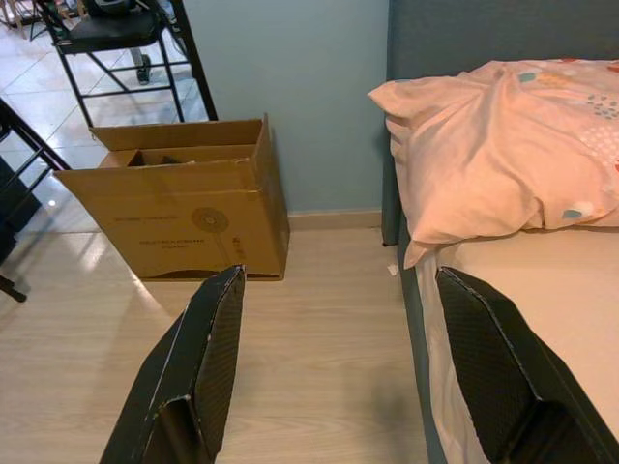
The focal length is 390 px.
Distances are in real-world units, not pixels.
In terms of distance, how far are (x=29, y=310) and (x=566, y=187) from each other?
1.264 metres

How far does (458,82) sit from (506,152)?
0.654 feet

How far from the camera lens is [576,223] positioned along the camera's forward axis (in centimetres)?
54.4

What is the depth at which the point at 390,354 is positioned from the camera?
2.924 feet

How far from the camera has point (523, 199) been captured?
1.689ft

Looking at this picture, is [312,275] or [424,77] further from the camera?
[312,275]

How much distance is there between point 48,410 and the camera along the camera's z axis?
882 millimetres

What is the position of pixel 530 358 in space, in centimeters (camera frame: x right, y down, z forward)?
(4.1, 2.4, 7.3)

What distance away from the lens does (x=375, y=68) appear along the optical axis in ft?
2.704

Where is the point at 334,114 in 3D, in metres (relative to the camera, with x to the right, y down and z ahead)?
(0.056, -0.259, 0.901)

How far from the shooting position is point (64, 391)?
0.907m

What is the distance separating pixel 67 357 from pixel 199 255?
1.320 ft

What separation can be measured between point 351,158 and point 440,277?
2.925 feet

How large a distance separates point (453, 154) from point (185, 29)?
58.2 cm

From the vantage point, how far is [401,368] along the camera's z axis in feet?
2.846

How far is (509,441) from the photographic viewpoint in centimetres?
7.6

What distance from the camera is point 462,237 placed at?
556 millimetres

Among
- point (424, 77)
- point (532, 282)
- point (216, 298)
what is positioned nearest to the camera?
point (216, 298)

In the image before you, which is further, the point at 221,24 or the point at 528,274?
the point at 221,24

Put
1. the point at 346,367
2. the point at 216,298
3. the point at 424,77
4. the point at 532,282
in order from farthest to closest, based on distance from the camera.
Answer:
the point at 346,367 → the point at 424,77 → the point at 532,282 → the point at 216,298

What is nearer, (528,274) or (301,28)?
(528,274)

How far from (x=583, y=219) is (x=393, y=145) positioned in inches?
12.91

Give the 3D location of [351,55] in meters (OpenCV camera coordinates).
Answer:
(0.086, -0.354, 0.809)
